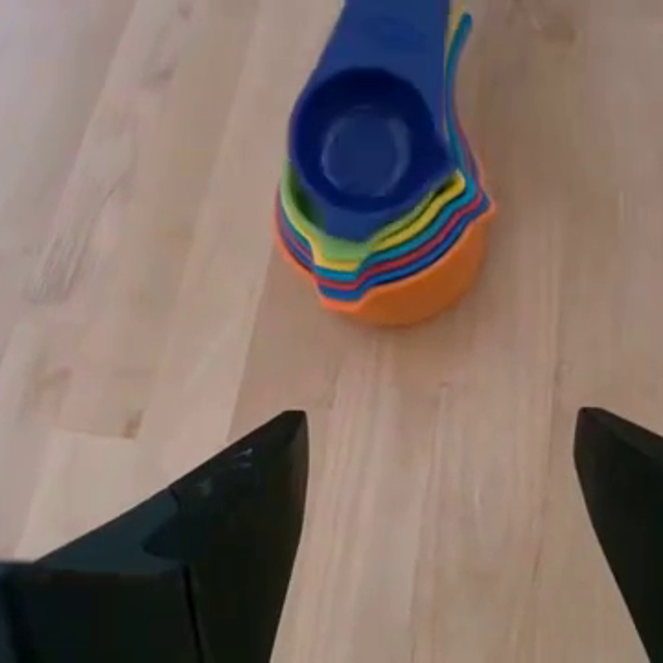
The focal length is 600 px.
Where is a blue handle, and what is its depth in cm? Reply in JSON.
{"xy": [371, 155], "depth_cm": 23.1}
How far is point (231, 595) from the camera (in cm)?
6.8
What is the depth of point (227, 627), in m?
0.067
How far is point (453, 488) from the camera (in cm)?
24.2
